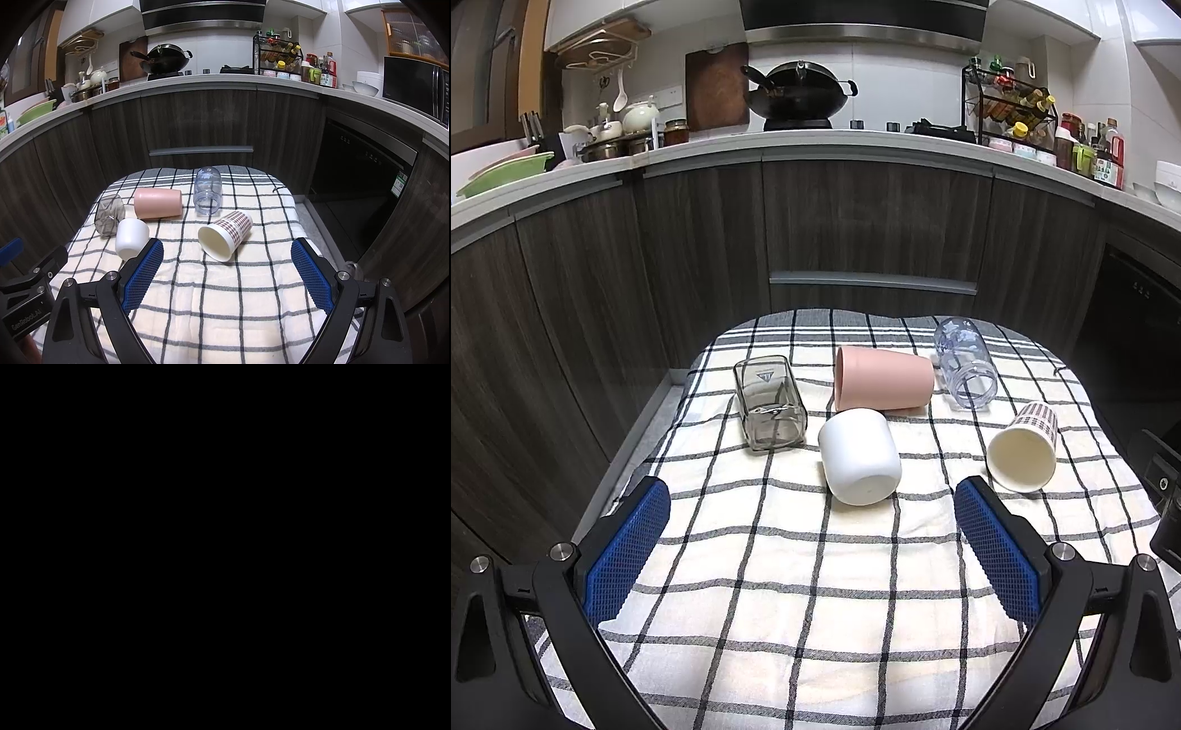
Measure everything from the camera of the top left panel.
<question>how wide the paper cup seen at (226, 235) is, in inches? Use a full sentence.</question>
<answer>From the image, the width of the paper cup seen at (226, 235) is estimated at 2.4 in.</answer>
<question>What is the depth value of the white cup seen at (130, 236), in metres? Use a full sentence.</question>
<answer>From the lens, the white cup seen at (130, 236) is about 0.259 m away.</answer>
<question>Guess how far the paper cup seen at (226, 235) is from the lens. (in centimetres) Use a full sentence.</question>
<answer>The range from the camera to the paper cup seen at (226, 235) is 26.5 cm.</answer>
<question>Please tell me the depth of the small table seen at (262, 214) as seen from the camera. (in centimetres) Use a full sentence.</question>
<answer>The camera is separated from the small table seen at (262, 214) by 39.7 cm.</answer>
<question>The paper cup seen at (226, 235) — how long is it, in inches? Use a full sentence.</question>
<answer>Along its longest axis, the paper cup seen at (226, 235) measures 4.0 in.</answer>
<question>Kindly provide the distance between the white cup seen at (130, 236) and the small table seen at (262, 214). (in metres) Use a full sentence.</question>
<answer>Measured point to point, the white cup seen at (130, 236) and the small table seen at (262, 214) are 0.286 m apart.</answer>
